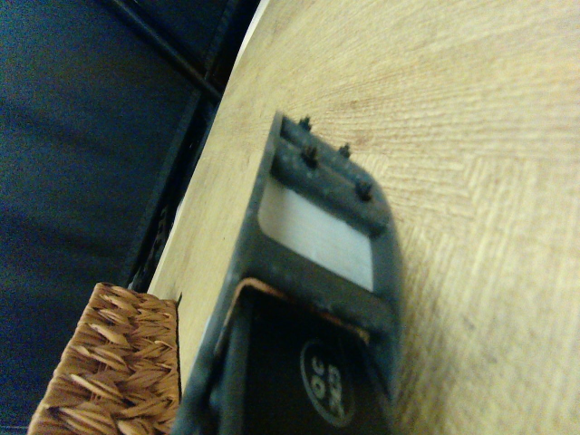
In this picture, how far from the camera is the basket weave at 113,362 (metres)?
approximately 0.180 meters
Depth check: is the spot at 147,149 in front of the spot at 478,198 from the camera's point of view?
no
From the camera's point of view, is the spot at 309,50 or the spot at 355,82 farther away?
the spot at 309,50
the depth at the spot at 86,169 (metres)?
approximately 0.618 meters
